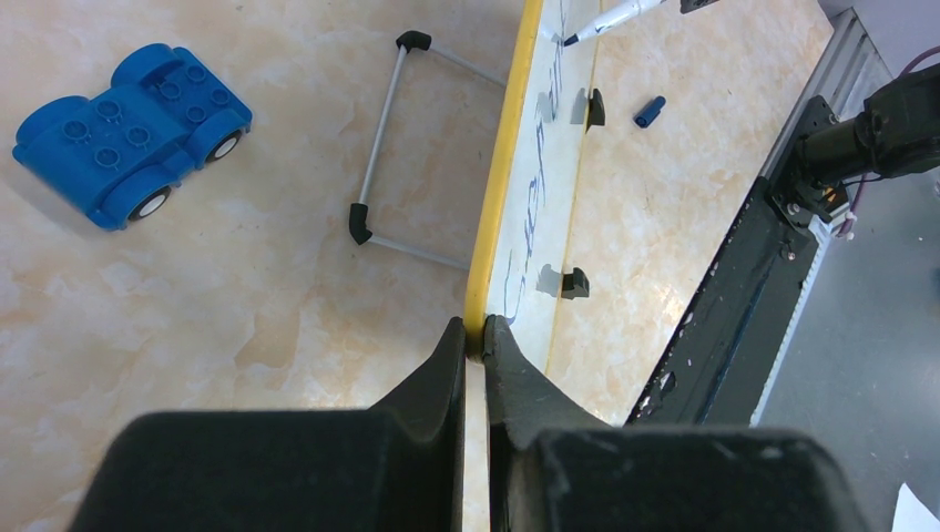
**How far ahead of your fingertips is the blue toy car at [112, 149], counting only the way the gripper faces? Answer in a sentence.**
The blue toy car at [112, 149] lies ahead of the gripper tips, along the gripper axis, by 9.8 centimeters.

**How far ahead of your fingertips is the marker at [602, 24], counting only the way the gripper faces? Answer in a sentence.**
The marker at [602, 24] lies ahead of the gripper tips, along the gripper axis, by 14.2 centimeters.

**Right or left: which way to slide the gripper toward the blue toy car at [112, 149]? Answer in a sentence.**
The blue toy car at [112, 149] lies to the gripper's left.

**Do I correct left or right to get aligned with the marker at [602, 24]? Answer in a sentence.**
Horizontally, the marker at [602, 24] is offset from the gripper to the right.

